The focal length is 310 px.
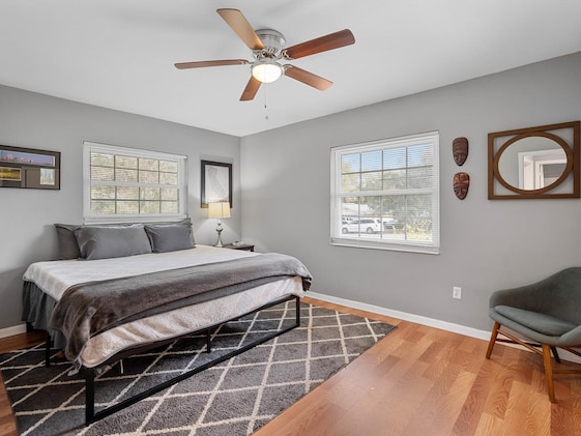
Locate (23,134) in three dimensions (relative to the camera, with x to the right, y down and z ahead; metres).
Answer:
(-2.69, -0.85, 3.06)

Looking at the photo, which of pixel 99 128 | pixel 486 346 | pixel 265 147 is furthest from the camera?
pixel 265 147

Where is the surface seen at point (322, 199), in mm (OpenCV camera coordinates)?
(424, -248, 4117)

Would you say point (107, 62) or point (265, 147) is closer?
point (107, 62)

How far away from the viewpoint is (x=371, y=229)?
3748 millimetres

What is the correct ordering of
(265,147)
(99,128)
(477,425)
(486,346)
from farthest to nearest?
(265,147) → (99,128) → (486,346) → (477,425)

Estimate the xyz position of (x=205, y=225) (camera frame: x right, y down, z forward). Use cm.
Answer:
(-131, 11, 470)

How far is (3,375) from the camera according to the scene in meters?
2.25

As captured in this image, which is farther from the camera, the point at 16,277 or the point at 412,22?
the point at 16,277

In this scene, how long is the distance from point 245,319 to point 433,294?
1.99 m

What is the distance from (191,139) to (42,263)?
2438 mm

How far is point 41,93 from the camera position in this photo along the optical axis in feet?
10.4

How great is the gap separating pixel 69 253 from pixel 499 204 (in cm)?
422

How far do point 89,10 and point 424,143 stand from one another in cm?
304

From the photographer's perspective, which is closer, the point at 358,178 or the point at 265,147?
the point at 358,178

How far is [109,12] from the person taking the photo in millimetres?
1921

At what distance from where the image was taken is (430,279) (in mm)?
3212

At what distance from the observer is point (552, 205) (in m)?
2.56

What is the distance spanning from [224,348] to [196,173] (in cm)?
272

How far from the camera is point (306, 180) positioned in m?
4.30

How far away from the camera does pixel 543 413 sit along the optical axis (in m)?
1.86

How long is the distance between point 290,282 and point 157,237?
1759 mm

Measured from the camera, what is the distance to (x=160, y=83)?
2.96 m
